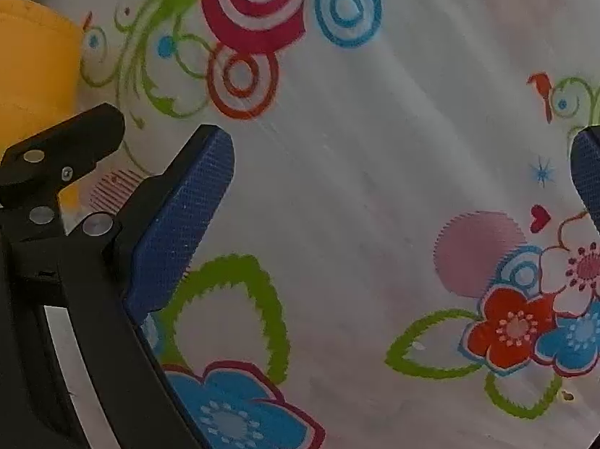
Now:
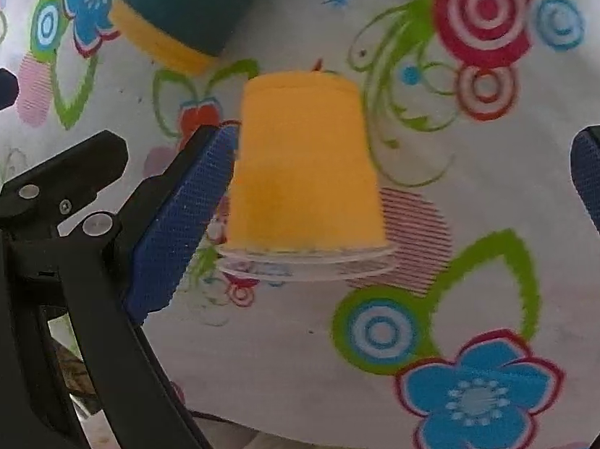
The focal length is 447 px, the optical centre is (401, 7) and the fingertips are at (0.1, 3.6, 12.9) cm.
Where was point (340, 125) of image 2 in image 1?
[44, 71]
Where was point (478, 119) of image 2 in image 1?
[227, 115]
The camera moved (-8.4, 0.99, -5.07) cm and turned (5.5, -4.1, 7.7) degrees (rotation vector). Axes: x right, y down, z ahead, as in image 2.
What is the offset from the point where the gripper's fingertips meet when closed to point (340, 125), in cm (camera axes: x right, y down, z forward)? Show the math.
Match in image 1: (44, 71)
Lens distortion: too large to triangulate
Depth ≈ 17.4 cm
Right of the camera = (x - centre x) · depth / focal length = (340 - 401) · 17.4 / 447 = -2.4 cm
Down from the camera = (y - centre y) · depth / focal length = (125 - 7) · 17.4 / 447 = 4.6 cm
Offset = (right, down, depth) - fingertips = (-2.4, 4.6, 17.4) - (0.1, 3.6, 12.9) = (-2.5, 1.0, 4.5) cm
Between the fingers? no
